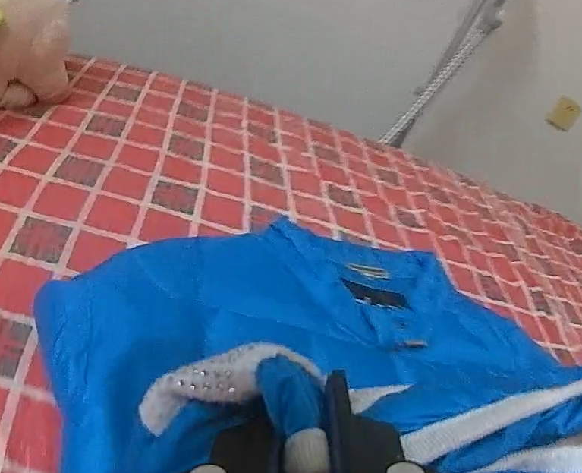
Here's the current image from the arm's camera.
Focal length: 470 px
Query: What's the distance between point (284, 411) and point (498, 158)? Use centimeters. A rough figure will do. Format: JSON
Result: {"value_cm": 132}
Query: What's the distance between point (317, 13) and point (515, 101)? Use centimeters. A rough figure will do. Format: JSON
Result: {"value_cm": 58}
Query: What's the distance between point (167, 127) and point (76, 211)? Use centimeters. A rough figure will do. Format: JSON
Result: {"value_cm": 20}
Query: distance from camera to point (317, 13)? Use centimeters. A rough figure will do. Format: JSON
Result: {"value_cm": 97}
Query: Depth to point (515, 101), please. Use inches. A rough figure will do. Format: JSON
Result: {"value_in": 44}
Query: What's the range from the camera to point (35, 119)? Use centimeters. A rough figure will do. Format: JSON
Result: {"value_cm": 44}
